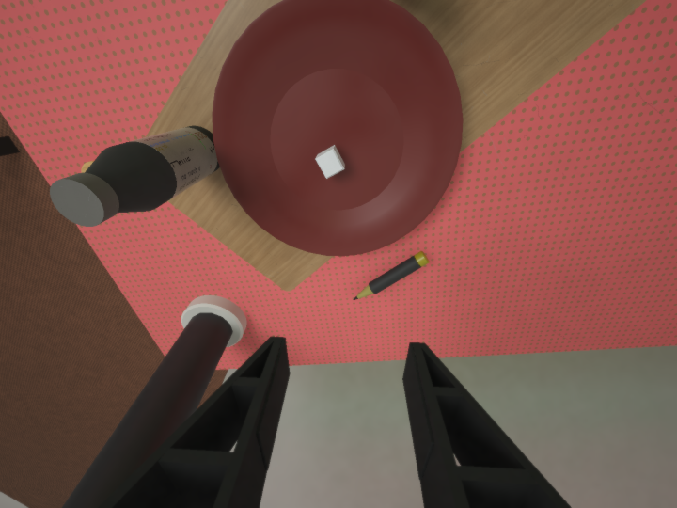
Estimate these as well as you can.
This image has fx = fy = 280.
[INFO] distance from camera to the block @ column 330, row 162: 27.5 cm
[INFO] camera depth of the marker @ column 394, row 275: 35.4 cm
[INFO] distance from camera to the spot at pixel column 114, row 312: 168.8 cm
[INFO] farther target (the plate @ column 344, row 102, the bottle @ column 136, row 176): the plate
